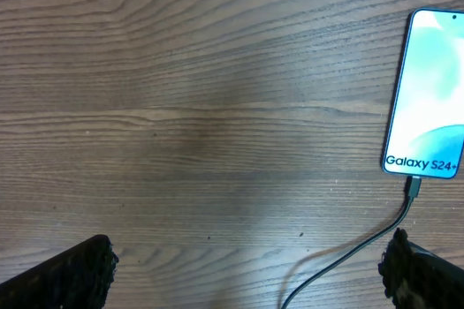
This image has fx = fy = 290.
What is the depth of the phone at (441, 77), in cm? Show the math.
Physical size ≈ 15.7 cm
Edges: (422, 176), (455, 11)
Apparent size = √((455 − 422)² + (176 − 11)²) = 168 px
Distance = focal length × physical size / apparent size = 290 × 15.7 / 168 = 27.1 cm
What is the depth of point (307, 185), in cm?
30.9
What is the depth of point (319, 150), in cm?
30.1
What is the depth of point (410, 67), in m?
0.272
